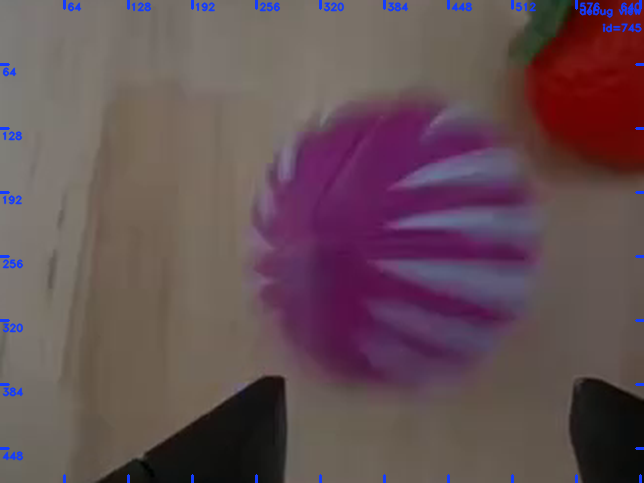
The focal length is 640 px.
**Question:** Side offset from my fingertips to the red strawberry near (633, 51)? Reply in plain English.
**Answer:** 3.6 cm right to line up with the red strawberry near (633, 51).

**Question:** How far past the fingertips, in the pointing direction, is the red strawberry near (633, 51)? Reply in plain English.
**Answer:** The red strawberry near (633, 51) is 2.3 cm ahead.

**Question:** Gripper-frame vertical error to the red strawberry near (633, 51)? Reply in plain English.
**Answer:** That's 5.9 cm up, gripper frame.

